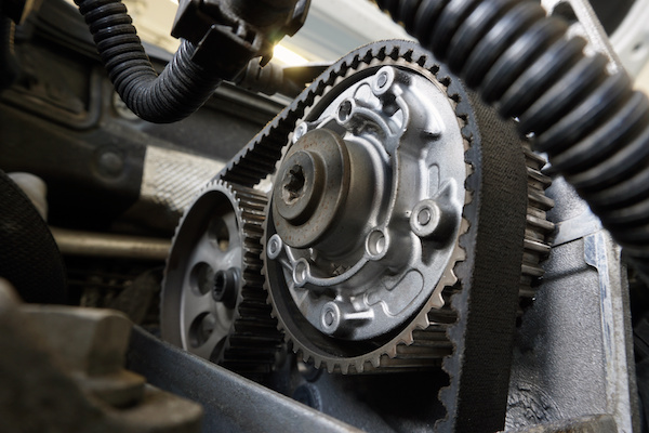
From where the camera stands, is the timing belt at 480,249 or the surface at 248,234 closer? timing belt at 480,249
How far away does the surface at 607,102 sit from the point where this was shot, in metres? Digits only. 0.225
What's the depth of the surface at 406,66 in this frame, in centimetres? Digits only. 32.8
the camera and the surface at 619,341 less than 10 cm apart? Nope
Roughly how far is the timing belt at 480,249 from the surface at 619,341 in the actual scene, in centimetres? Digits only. 7.5
